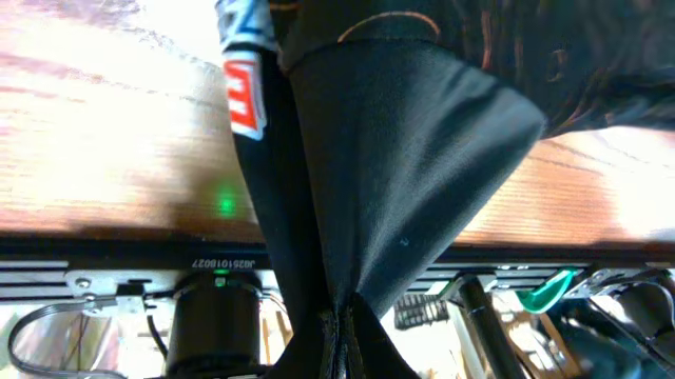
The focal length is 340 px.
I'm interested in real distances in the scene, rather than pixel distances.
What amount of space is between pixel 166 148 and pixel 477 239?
11.32 inches

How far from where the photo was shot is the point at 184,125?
193 mm

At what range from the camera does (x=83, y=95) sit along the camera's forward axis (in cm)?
17.1

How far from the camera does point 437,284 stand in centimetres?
35.4

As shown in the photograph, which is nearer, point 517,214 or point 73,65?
point 73,65

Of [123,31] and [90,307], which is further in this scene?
[90,307]

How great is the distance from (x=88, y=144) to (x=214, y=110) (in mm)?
75

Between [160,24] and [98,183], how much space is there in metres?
0.12

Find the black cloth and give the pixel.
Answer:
(390, 190)

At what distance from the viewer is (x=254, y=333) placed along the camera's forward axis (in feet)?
0.86

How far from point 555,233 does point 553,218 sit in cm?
3.3

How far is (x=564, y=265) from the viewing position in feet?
1.25

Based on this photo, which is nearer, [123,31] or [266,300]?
[123,31]

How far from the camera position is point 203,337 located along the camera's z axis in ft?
0.80

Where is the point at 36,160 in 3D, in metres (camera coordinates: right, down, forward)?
(-0.173, -0.017, 0.192)

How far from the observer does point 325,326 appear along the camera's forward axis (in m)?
0.07

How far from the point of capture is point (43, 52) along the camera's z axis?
154 millimetres

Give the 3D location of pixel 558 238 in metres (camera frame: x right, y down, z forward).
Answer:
(0.238, 0.053, 0.371)
